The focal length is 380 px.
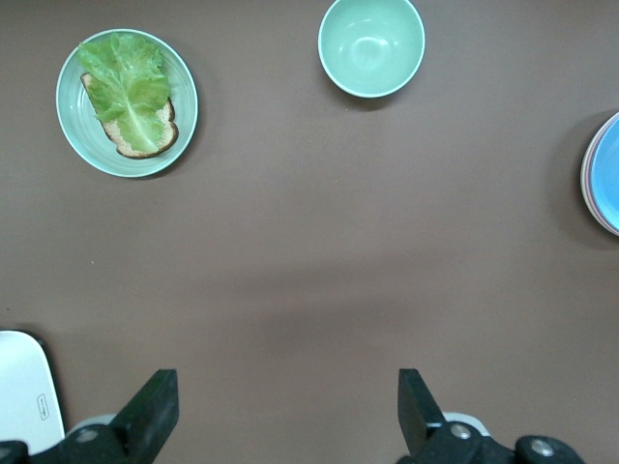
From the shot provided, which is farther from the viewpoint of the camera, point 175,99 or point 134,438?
point 175,99

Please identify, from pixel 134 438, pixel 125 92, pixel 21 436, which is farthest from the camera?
pixel 21 436

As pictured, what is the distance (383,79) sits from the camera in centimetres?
51.7

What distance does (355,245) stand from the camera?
21.88 inches

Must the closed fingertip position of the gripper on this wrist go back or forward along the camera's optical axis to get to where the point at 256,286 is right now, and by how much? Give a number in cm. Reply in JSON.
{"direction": "forward", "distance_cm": 40.4}

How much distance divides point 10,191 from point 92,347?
0.269 metres

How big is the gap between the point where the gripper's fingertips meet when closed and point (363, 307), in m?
0.415

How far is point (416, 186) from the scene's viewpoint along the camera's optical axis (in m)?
0.543

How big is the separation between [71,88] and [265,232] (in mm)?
348

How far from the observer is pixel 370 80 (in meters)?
0.520

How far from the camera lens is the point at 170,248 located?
567 mm

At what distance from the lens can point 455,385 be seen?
57.9 centimetres

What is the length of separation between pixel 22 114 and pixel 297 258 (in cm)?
45.8

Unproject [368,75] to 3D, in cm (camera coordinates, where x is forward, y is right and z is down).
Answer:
(52.0, 7.9, -22.4)

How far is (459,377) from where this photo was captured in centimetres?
57.7

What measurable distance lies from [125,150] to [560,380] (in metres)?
0.736

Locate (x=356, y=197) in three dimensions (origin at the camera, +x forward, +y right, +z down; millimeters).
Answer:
(547, 64, -56)

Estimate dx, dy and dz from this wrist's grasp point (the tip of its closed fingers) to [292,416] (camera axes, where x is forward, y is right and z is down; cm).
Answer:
(43.0, -2.1, 22.5)

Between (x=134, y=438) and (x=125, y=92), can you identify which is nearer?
(x=134, y=438)

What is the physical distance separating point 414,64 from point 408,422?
1.553 feet

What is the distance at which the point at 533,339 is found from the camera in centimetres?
56.7

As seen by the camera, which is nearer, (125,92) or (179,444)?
(125,92)

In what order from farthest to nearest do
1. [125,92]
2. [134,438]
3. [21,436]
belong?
1. [21,436]
2. [125,92]
3. [134,438]

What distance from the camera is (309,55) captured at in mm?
525

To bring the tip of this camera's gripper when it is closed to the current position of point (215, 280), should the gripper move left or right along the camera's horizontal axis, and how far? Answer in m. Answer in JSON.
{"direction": "left", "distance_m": 0.138}

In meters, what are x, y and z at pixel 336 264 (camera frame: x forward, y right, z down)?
(0.560, 0.035, 0.042)

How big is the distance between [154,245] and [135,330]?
140 mm
